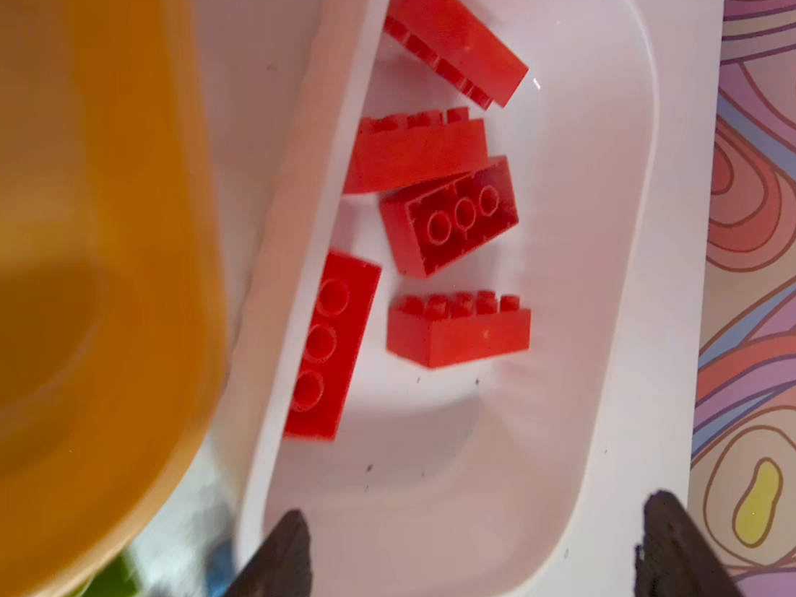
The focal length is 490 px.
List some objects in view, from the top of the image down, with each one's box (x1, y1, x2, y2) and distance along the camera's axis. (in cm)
- red toy brick: [343, 108, 488, 194]; 17.7 cm
- red toy brick: [380, 156, 519, 279]; 21.0 cm
- red toy brick: [285, 250, 381, 441]; 17.9 cm
- red toy brick: [386, 291, 532, 368]; 19.8 cm

